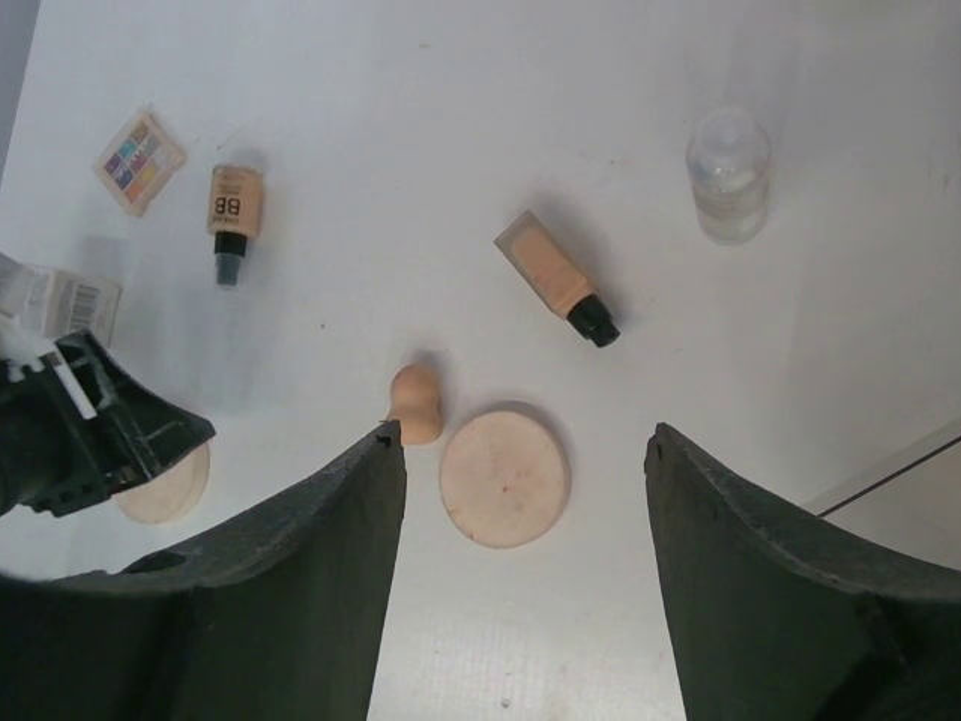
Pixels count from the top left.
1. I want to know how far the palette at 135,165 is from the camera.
approx. 572 mm
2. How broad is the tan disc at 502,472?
approx. 86 mm
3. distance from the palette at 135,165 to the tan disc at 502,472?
approx. 441 mm
